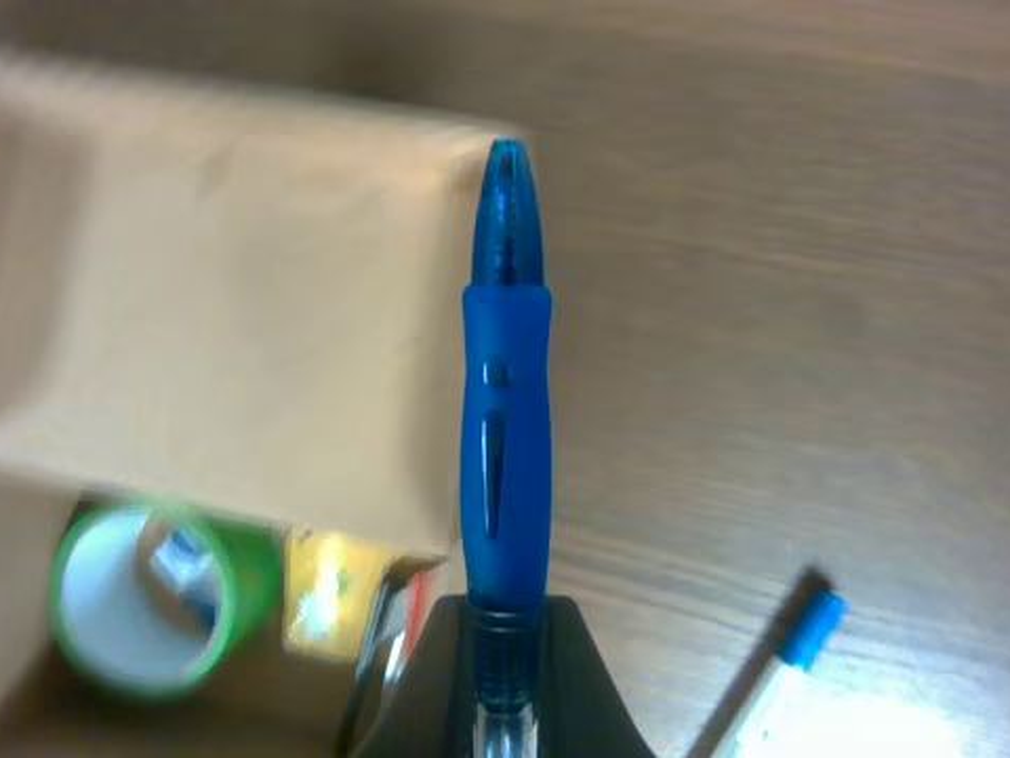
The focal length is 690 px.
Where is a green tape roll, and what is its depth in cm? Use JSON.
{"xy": [148, 653], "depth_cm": 32.6}
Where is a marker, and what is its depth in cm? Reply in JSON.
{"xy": [783, 674], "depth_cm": 32.1}
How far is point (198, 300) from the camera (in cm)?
25.0
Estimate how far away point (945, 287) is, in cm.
31.0
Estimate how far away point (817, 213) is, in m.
0.32
